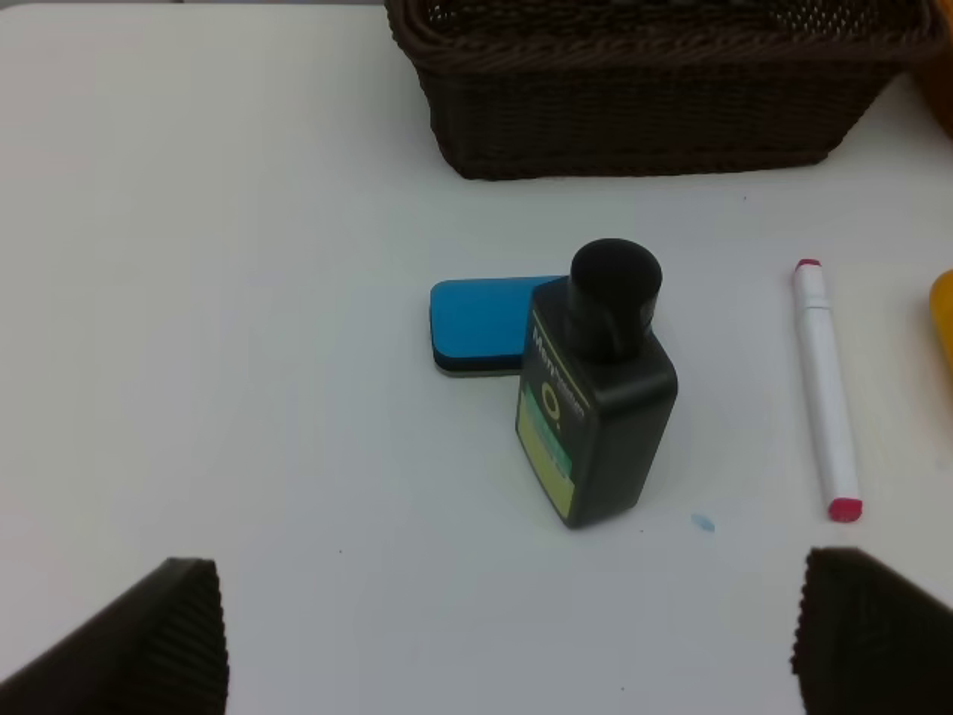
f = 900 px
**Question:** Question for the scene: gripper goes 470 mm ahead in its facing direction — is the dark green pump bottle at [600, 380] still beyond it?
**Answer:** No.

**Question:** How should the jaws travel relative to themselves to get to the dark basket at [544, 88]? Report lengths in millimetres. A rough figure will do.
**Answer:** right: 29, up: 24, forward: 372

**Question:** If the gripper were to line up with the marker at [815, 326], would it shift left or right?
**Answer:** right

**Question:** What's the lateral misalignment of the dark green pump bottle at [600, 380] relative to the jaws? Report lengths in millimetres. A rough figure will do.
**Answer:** right: 40

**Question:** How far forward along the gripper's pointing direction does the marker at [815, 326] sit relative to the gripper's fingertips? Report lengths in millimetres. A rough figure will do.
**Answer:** 328

